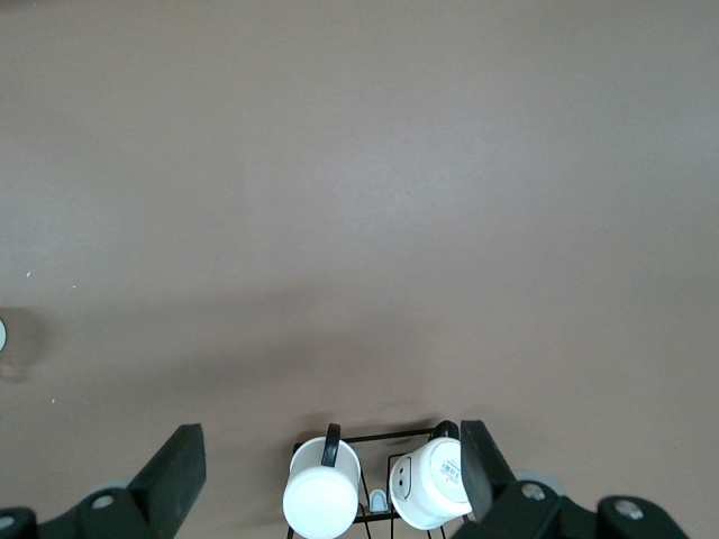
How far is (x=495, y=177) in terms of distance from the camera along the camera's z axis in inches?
24.11

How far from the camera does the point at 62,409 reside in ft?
2.06

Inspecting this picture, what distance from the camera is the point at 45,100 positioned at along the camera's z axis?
58.0 cm

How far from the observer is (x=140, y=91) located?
584 mm

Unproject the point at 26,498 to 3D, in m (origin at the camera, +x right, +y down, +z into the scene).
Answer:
(-0.496, 0.335, 0.638)

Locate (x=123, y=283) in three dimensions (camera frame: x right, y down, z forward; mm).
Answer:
(-338, 17, 611)

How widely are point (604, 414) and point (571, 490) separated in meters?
0.13

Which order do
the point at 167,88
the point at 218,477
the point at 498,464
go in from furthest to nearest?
the point at 218,477, the point at 167,88, the point at 498,464

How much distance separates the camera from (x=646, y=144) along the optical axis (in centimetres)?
61.3

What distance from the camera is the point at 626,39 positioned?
1.955 feet

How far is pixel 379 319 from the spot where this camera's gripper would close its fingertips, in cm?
46.6

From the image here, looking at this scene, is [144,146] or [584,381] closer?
[144,146]

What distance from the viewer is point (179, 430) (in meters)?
0.14

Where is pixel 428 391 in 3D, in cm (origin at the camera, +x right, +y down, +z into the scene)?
(9.8, 17.8, 64.2)

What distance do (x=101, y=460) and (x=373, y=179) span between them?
1.885 feet

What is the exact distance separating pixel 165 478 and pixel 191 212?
0.54 metres

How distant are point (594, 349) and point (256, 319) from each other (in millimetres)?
500

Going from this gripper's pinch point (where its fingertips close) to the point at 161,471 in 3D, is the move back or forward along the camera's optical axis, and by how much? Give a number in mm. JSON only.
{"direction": "back", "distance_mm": 45}

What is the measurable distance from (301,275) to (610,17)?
55.7 centimetres

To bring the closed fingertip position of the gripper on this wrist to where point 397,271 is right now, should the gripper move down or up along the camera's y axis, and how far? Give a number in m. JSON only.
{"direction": "up", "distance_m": 0.060}

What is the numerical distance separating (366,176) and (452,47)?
0.21 metres

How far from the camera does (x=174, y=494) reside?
0.12 m

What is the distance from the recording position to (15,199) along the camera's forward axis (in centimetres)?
59.3

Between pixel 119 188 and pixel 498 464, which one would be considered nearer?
pixel 498 464

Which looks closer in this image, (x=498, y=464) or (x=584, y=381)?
(x=498, y=464)

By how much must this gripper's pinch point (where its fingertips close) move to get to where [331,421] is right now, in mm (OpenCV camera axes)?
(-34, 163, 480)

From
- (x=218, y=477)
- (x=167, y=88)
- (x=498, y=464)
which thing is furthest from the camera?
(x=218, y=477)
